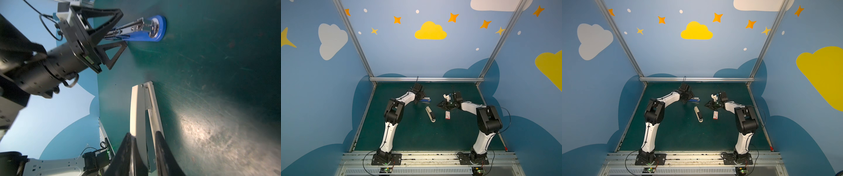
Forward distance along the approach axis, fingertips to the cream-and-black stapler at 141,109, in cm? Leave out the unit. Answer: 7.1
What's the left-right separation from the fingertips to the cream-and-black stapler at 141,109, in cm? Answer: right by 0.2
